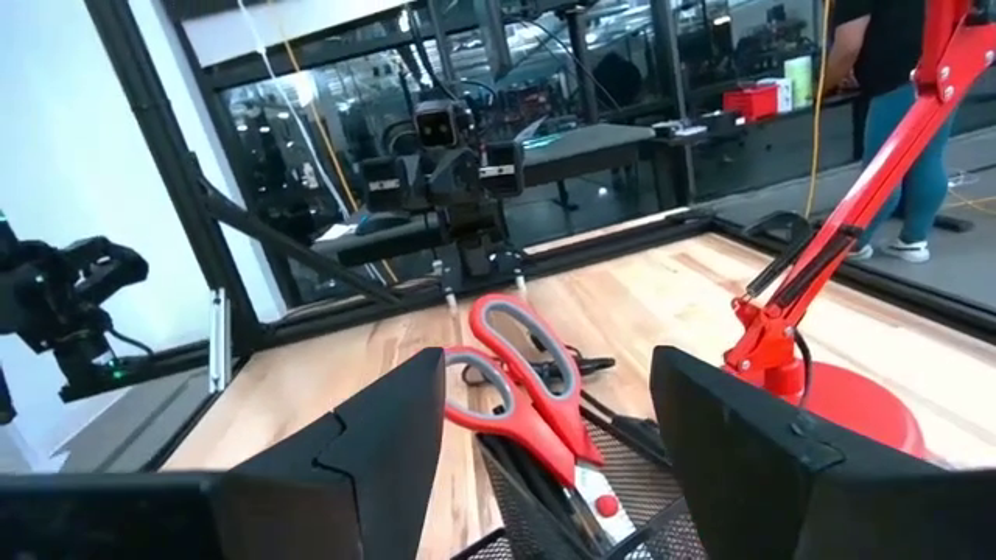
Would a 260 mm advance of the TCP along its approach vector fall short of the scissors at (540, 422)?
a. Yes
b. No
b. No

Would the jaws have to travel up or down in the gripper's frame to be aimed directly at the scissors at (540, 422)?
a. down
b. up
a. down

